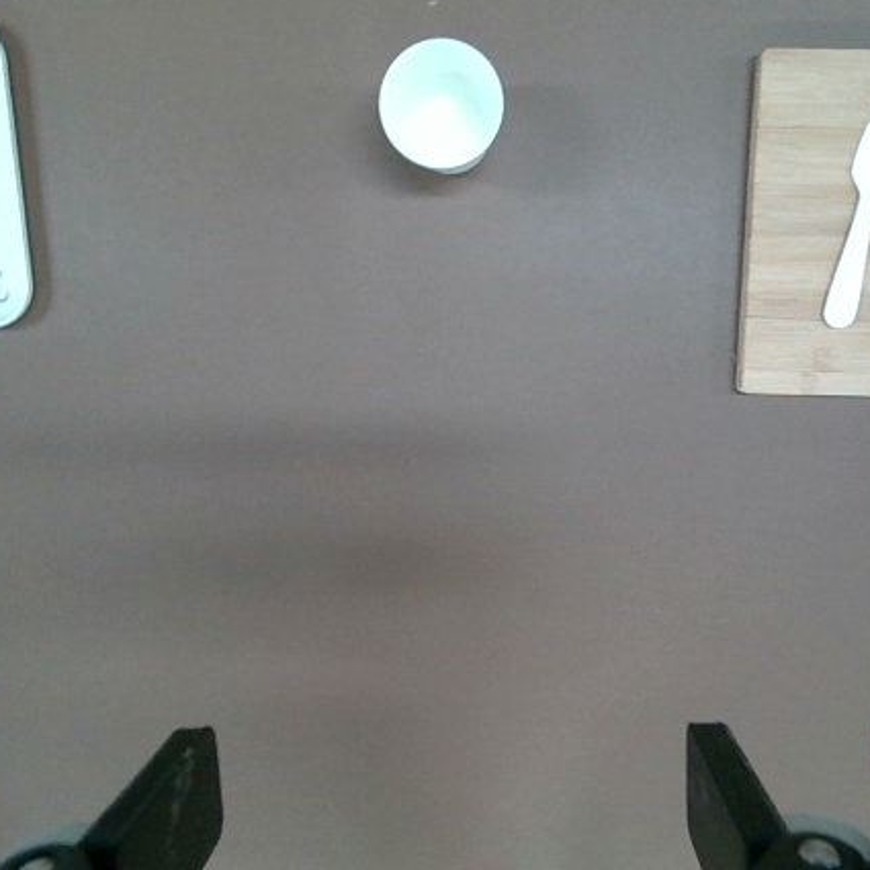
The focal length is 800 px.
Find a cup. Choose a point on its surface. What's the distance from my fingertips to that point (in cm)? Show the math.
Where the fingertips would meet: at (452, 735), depth ≈ 16.4 cm
Cup: at (443, 91), depth ≈ 51.7 cm
Forward = object depth − fingertip depth = 51.7 − 16.4 = 35.3 cm
Right of the fingertips ≈ -2.9 cm
Down from the fingertips ≈ -29.3 cm
Total distance = √(forward² + right² + down²) = √(35.3² + (-2.9)² + (-29.3)²) = 46.0 cm
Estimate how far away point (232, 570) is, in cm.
62.1
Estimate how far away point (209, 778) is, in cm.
14.5
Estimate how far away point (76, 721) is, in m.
0.64
